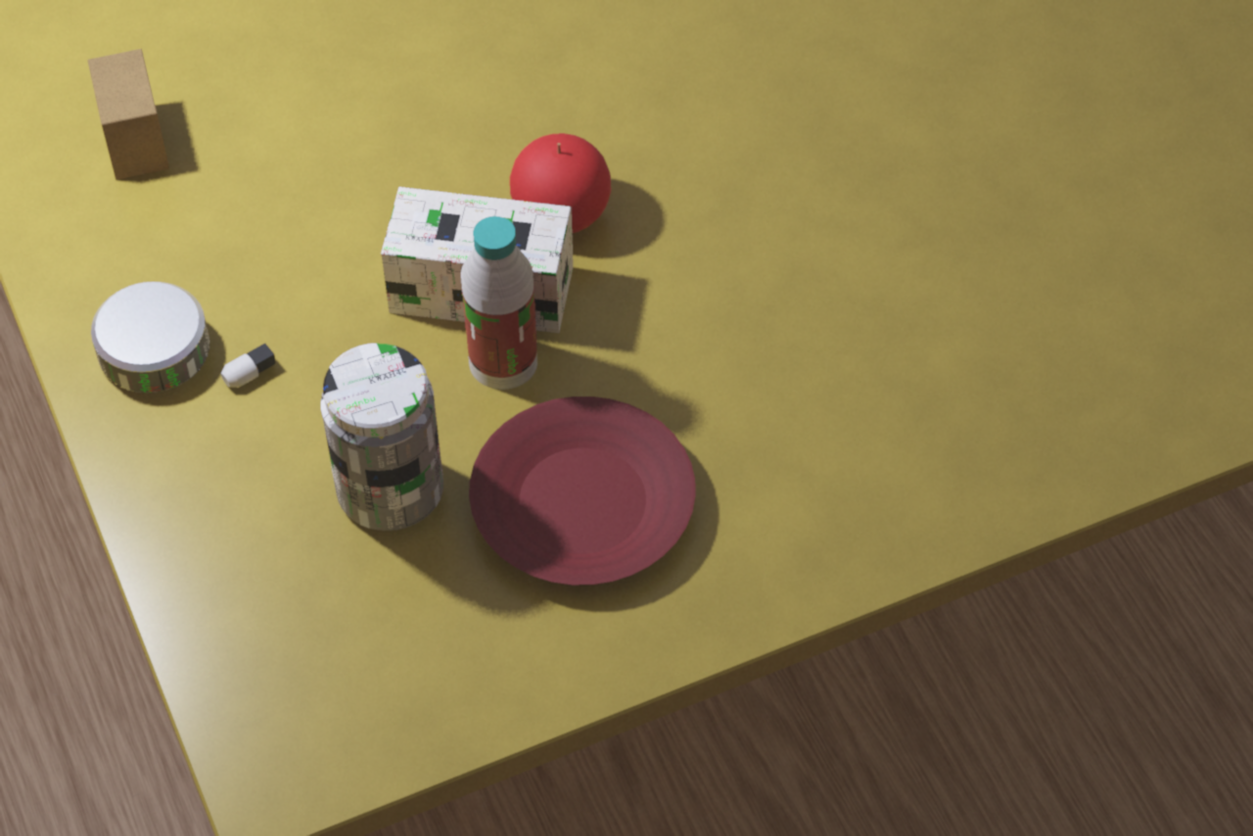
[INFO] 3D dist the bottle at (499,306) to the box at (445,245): 0.1m
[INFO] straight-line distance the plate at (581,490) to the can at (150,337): 0.3m
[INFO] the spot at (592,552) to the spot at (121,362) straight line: 0.4m
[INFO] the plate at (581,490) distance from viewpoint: 1.8m
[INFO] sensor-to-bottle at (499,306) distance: 1.8m
